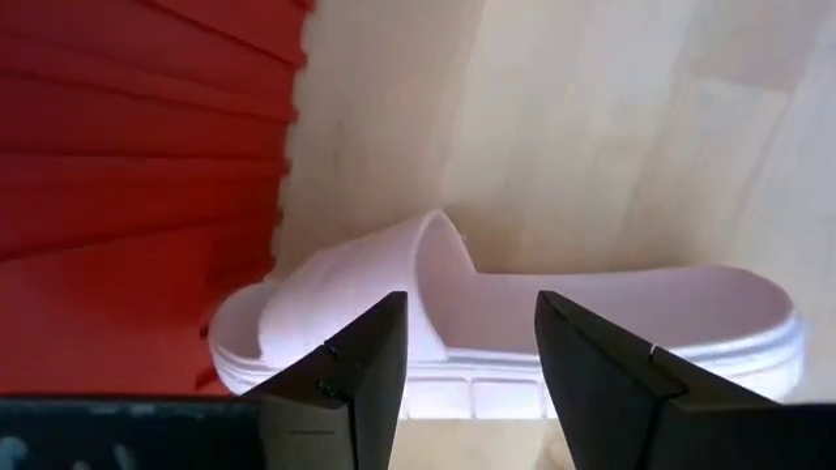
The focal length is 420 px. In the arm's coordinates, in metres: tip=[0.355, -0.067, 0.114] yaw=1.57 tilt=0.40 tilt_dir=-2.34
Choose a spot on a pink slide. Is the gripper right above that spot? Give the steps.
Pink slide: pixel (712, 312)
Going straight down, the gripper lands at: (508, 257)
Error right in the image ≈ 0.079 m
Error up in the image ≈ -0.011 m
Image right, in the arm's axes = (cos(yaw), sin(yaw)) = (cos(1.57), sin(1.57)) = (0.001, 1.000)
Image up, in the arm's axes = (-sin(yaw), cos(yaw)) = (-1.000, 0.001)
Move = error right * image right + error up * image up = 0.079 * (0.001, 1.000) + (-0.011) * (-1.000, 0.001) = (0.011, 0.079) m
New position = tip + move = (0.355, -0.067) + (0.011, 0.079) = (0.366, 0.012) m
Length of the move = sqrt(0.011^2 + 0.079^2) = 0.080 m
Lined up (within 0.02 m)? 0.080 >= 0.02, so no
